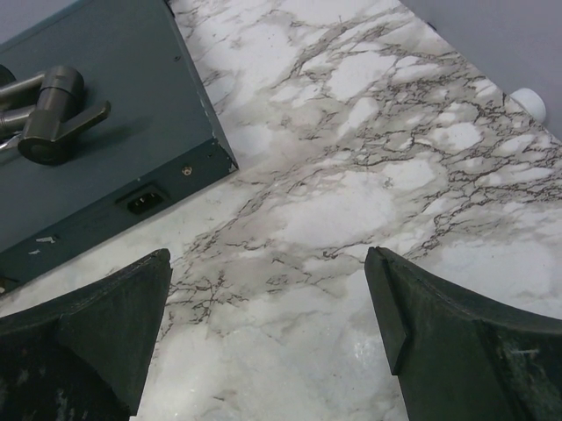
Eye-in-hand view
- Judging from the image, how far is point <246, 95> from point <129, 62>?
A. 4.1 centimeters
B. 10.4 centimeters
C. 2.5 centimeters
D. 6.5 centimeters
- B
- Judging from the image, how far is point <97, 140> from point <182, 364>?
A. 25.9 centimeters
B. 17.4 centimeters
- B
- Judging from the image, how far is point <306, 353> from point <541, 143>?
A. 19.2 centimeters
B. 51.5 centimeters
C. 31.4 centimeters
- A
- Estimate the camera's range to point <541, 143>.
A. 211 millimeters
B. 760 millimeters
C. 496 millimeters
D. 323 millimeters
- A
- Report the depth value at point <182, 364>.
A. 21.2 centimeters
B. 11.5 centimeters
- A
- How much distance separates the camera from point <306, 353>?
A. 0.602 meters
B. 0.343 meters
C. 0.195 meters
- C
